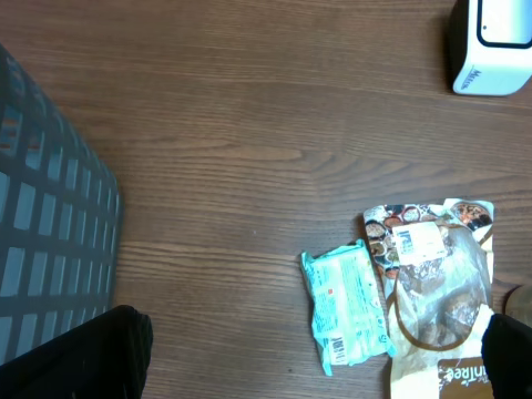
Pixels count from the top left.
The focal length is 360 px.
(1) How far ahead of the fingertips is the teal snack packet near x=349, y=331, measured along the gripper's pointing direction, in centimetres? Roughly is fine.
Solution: 20cm
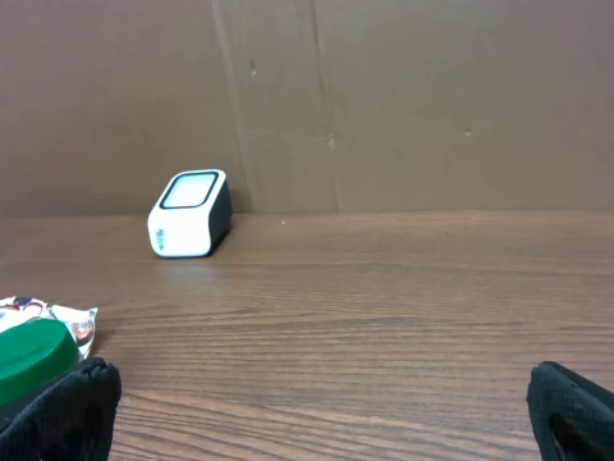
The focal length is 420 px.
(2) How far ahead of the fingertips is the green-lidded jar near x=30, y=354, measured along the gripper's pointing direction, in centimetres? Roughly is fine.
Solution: 15cm
